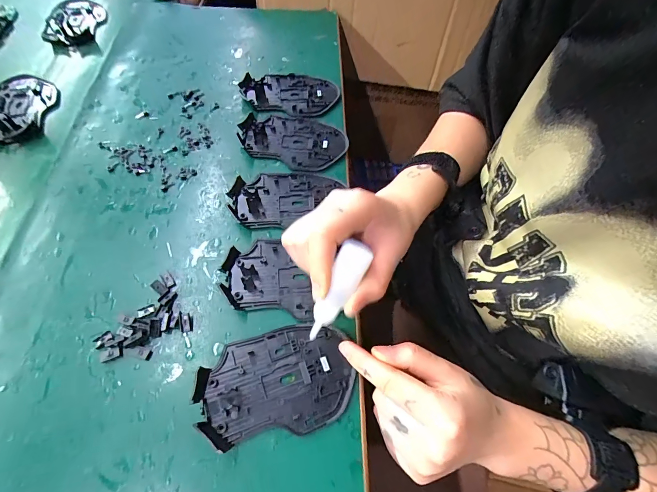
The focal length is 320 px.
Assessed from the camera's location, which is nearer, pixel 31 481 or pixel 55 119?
pixel 31 481

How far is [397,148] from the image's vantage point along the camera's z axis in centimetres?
78.4

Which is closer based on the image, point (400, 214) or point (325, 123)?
point (400, 214)

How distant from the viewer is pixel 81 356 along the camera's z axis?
243 mm

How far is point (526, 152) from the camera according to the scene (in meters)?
0.250

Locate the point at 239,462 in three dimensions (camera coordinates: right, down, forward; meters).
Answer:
(-0.059, 0.145, 0.217)

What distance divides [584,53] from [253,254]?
0.276 metres

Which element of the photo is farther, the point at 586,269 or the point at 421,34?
the point at 421,34

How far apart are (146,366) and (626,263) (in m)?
0.332

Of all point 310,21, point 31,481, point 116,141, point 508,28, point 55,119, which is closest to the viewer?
point 31,481

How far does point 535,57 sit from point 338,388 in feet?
0.987

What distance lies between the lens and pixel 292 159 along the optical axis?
1.136ft

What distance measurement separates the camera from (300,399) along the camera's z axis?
0.237 metres

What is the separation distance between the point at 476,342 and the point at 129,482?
0.321 metres

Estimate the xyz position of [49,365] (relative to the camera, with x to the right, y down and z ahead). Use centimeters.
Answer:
(-20.8, 8.9, 24.1)

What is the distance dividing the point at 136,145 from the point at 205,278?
178mm

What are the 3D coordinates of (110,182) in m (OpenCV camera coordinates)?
(-0.216, -0.064, 0.322)

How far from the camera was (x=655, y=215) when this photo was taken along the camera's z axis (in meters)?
0.178

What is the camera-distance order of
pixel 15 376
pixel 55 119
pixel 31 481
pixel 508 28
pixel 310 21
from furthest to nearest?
pixel 310 21, pixel 55 119, pixel 508 28, pixel 15 376, pixel 31 481

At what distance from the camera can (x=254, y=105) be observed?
15.01 inches

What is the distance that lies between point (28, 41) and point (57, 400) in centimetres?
49.3

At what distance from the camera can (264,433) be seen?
0.225 meters

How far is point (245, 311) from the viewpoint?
26.5 cm
